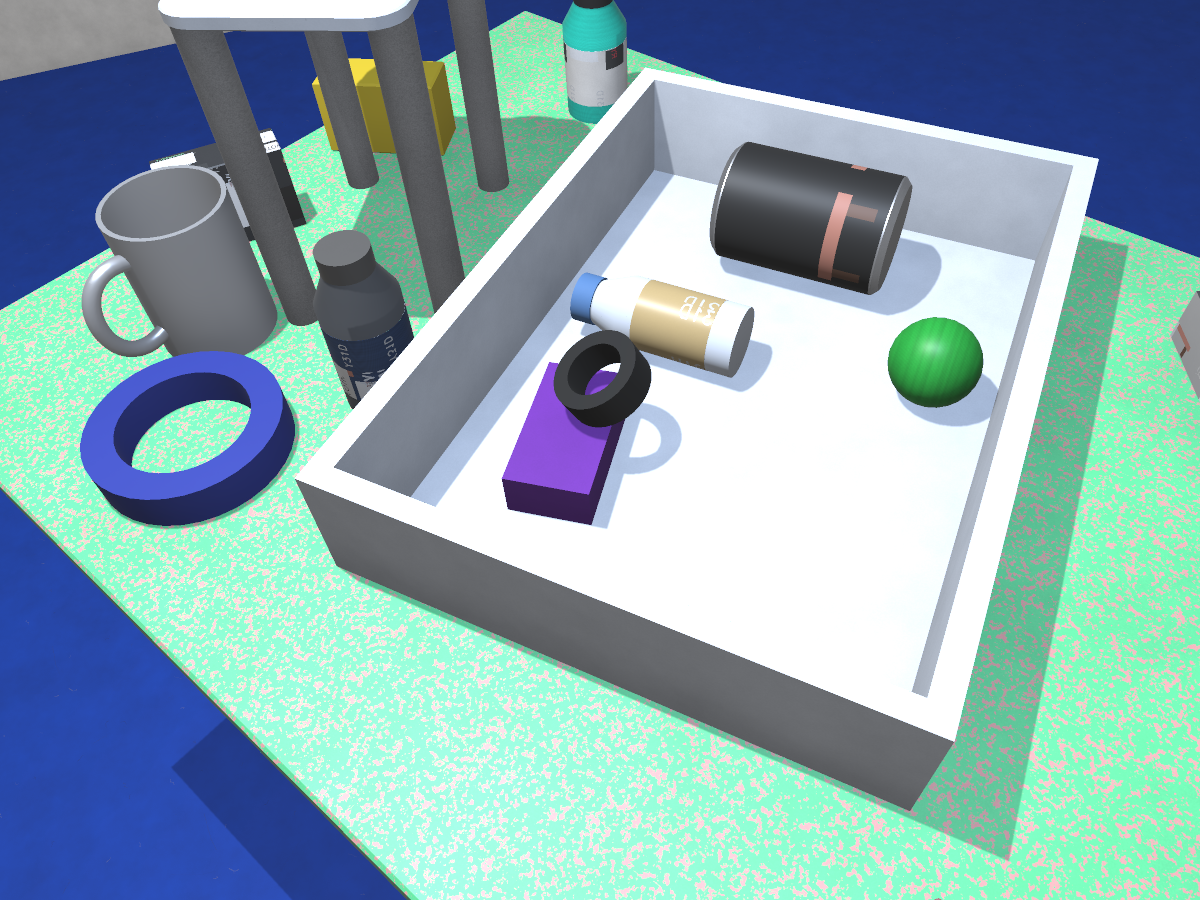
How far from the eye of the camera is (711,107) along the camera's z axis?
0.638 meters

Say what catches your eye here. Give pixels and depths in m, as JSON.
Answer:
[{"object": "ball", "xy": [935, 362], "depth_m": 0.500}, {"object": "bottle", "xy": [667, 320], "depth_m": 0.538}]

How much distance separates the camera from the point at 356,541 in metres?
0.451

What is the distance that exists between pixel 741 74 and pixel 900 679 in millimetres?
2080

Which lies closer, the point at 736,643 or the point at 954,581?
the point at 736,643

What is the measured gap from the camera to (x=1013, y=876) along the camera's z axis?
1.238 feet

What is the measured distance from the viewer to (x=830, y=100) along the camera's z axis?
2.146 m

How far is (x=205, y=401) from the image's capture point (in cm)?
56.7

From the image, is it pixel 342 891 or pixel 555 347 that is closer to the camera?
pixel 555 347

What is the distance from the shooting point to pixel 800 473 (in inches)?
20.05

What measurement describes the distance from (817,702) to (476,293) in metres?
0.279

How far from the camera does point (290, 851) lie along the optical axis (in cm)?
112.4

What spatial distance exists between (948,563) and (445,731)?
0.855 ft

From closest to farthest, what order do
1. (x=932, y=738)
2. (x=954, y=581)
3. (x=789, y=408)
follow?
(x=932, y=738)
(x=954, y=581)
(x=789, y=408)

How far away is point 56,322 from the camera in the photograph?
620mm

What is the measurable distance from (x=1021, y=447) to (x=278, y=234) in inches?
16.72

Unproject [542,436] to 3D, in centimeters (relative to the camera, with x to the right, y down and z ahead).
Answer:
(-3.1, -0.7, 49.8)

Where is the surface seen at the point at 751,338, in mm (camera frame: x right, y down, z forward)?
(94, -69, 578)
